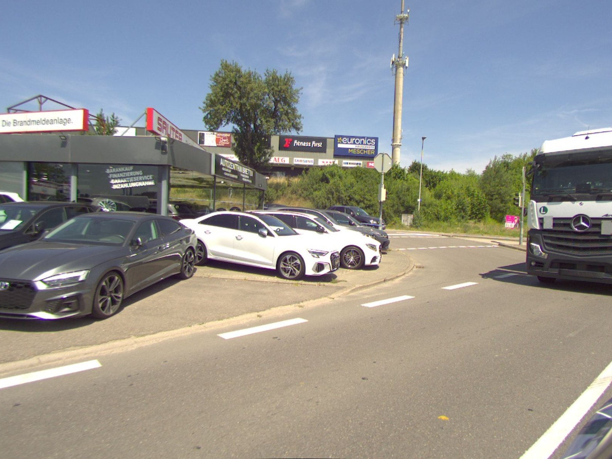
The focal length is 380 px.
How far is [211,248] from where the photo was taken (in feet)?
31.3

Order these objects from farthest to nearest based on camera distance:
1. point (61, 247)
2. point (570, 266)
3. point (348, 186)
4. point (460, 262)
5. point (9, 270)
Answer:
point (348, 186) → point (460, 262) → point (570, 266) → point (61, 247) → point (9, 270)

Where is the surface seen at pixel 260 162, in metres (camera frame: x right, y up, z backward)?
(-4.96, 6.99, -41.29)

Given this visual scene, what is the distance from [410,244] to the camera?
2104 cm

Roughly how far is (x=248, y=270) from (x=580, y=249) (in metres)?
7.91

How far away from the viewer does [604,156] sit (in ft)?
28.6

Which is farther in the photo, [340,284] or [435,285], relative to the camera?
[435,285]

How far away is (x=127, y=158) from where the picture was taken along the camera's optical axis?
10.7m

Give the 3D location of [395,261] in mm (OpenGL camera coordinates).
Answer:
(3115, -1074, -13270)

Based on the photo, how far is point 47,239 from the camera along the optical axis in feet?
19.8

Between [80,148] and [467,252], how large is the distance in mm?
16271

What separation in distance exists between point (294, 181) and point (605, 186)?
1370 inches

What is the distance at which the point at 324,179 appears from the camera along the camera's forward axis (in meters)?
41.7

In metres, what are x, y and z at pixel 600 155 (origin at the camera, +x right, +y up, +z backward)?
(6.76, 1.65, -8.75)

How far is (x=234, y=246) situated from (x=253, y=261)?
24.6 inches

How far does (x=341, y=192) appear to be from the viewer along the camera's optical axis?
3644 centimetres

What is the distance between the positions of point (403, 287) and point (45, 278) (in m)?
7.09

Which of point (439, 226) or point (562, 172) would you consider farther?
point (439, 226)

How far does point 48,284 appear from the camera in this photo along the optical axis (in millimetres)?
4707

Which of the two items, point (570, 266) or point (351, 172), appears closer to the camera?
point (570, 266)

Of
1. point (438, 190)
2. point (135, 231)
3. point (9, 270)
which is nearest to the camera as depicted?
point (9, 270)

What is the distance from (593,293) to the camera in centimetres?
859

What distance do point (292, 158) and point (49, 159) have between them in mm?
49262
